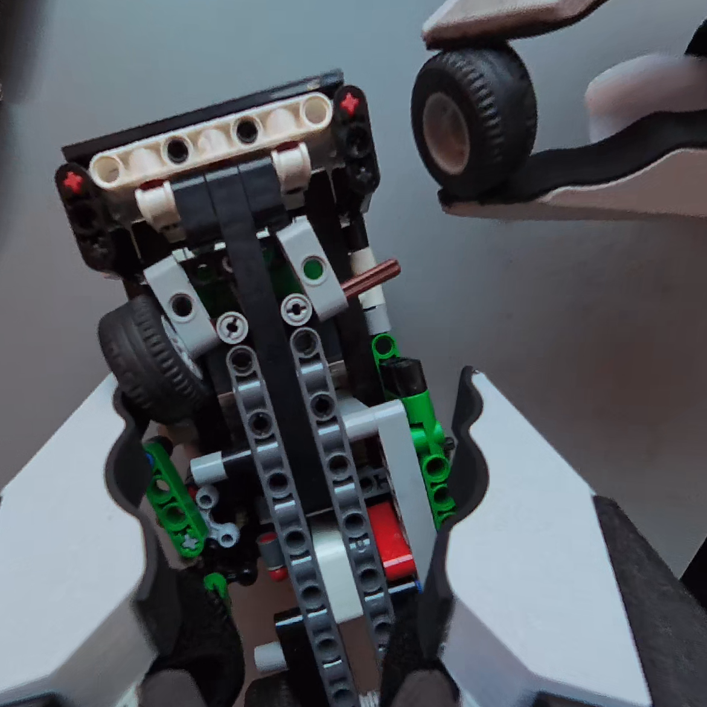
measured depth of the bare brown axle @ (371, 277): 4.9 in.
measured depth of the upside-down Lego truck @ (277, 468): 4.6 in.
measured depth of the loose black wheel @ (471, 130): 4.5 in.
measured depth of pixel (442, 161): 5.0 in.
measured depth of pixel (160, 188): 4.4 in.
measured depth of pixel (136, 350): 4.1 in.
far object pixel (360, 541) vs pixel (500, 576): Pixel (360, 541).
